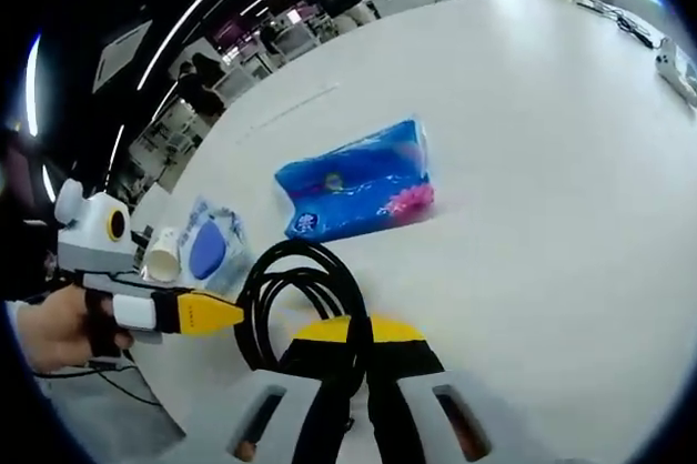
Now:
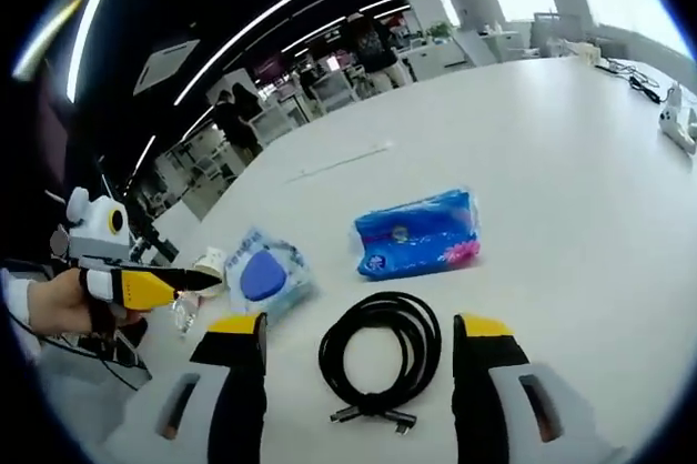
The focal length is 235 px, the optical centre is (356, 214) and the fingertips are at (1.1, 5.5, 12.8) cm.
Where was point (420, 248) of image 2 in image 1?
[358, 198]
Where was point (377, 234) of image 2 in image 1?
[305, 187]
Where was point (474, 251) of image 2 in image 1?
[427, 199]
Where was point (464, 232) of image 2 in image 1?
[414, 173]
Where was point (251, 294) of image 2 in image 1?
[198, 273]
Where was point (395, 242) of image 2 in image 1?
[330, 194]
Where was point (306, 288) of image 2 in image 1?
[240, 259]
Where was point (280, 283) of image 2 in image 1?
[220, 257]
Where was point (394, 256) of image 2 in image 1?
[327, 213]
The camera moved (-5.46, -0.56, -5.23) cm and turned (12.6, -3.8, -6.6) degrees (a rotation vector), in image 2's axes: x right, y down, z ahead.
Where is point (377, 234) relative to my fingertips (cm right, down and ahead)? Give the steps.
In image 1: (305, 187)
Lens distortion: small
Corrected for the turn = (305, 187) rotated by (-12.6, 3.8, 6.6) degrees = (322, 234)
Shift in x = 322 - 377 = -55 px
Pixels from centre = 322 - 356 = -34 px
Depth = (focal length * move right - pixels from centre * move ahead) / shift = (235 * (-5.46) - (-34) * (-5.23)) / (-55) = (-1283.1 - 177.82) / (-55) = -1460.92 / (-55) = 26.6 cm
Right of the camera = (x - centre x) * depth / focal length = (377 - 356) * 26.6 / 235 = 2.4 cm
Down from the camera = (y - centre y) * depth / focal length = (234 - 214) * 26.6 / 235 = 2.3 cm
From the fingertips = (right, down, depth) - fingertips = (2.4, 2.3, 26.6) - (1.1, 5.5, 12.8) = (1.3, -3.2, 13.8) cm
Between the fingers? no
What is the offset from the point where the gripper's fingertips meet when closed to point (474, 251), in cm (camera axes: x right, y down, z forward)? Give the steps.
In image 1: (427, 199)
Lens distortion: too large to triangulate
Estimated depth ≈ 20.0 cm
Right of the camera ≈ 11.1 cm
Down from the camera ≈ 3.5 cm
From the fingertips = (right, down, depth) - fingertips = (11.1, 3.5, 20.0) - (1.1, 5.5, 12.8) = (10.0, -2.0, 7.2) cm
Between the fingers? no
